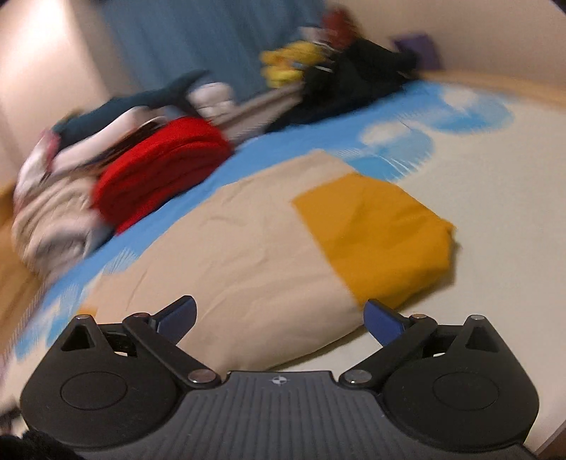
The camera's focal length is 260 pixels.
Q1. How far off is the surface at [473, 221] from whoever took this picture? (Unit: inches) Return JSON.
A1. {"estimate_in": 10.1}

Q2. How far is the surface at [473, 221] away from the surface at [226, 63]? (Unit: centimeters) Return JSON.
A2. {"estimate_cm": 211.0}

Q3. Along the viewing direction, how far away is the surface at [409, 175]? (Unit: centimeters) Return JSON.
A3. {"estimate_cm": 38.9}

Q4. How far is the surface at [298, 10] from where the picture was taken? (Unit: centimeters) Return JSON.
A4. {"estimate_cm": 160.0}

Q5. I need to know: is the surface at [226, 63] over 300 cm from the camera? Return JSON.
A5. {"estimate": false}

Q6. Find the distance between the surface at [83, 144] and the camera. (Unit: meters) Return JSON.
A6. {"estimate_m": 0.859}

